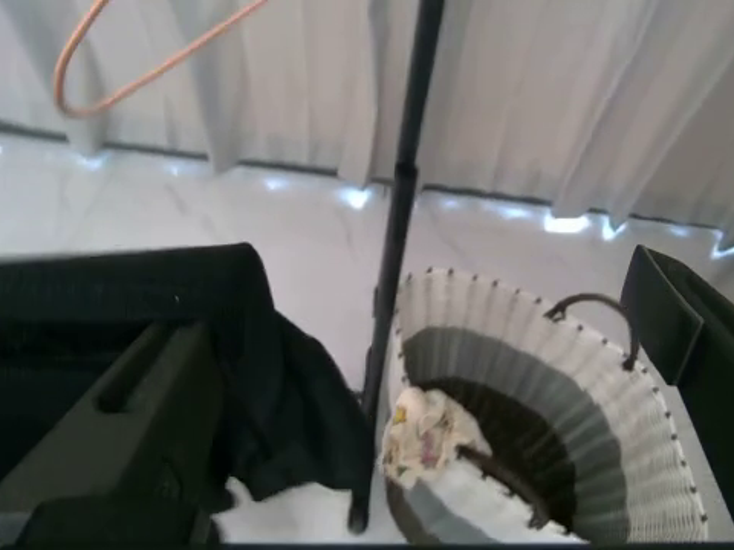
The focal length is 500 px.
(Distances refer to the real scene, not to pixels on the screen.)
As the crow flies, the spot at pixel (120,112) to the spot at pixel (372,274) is 34.4 in.
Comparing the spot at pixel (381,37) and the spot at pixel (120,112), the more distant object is the spot at pixel (120,112).
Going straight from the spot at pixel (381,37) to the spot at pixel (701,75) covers 30.5 in.
